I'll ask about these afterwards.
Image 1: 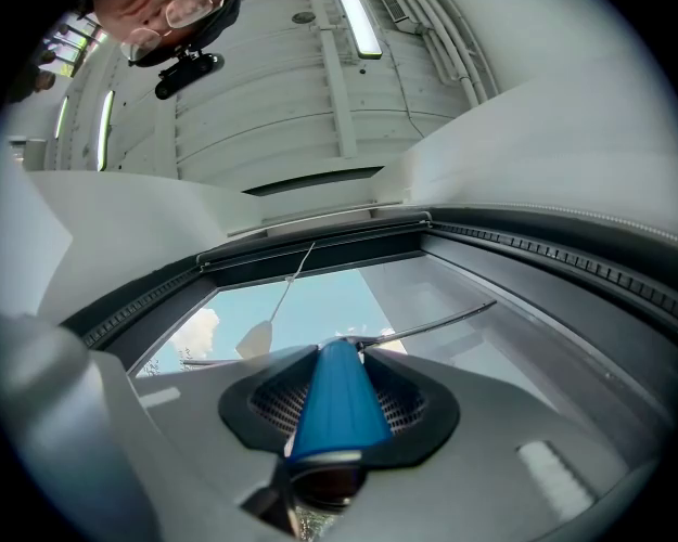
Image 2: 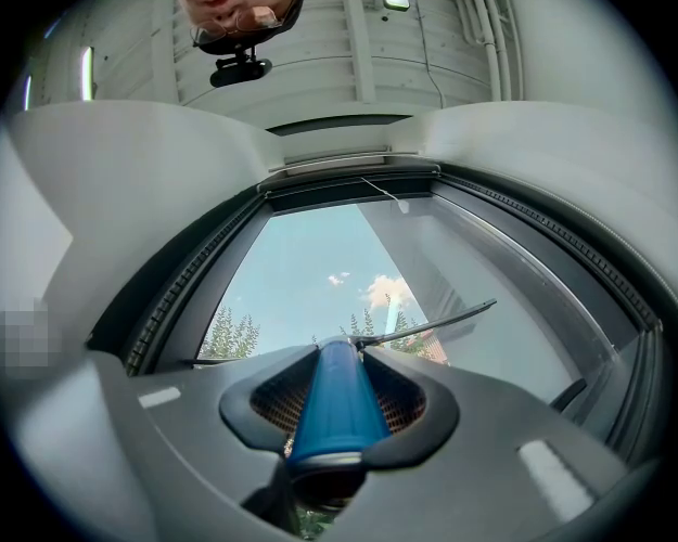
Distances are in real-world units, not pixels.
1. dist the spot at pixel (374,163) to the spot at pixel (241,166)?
98.4 centimeters.
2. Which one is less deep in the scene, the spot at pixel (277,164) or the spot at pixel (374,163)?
The spot at pixel (277,164).
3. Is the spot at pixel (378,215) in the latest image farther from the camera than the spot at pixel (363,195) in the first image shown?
No.
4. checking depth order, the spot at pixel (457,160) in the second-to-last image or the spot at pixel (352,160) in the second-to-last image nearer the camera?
The spot at pixel (457,160) in the second-to-last image.
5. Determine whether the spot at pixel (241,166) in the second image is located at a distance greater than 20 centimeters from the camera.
Yes.
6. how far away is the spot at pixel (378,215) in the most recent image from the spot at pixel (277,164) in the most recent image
71.2 centimeters.
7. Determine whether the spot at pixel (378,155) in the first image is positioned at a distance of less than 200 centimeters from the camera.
Yes.
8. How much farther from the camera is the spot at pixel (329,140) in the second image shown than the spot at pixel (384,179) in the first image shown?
18.3 centimeters.
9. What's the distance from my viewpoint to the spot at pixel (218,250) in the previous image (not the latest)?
40.8 centimeters.
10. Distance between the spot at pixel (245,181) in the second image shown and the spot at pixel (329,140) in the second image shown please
87.2 centimeters.
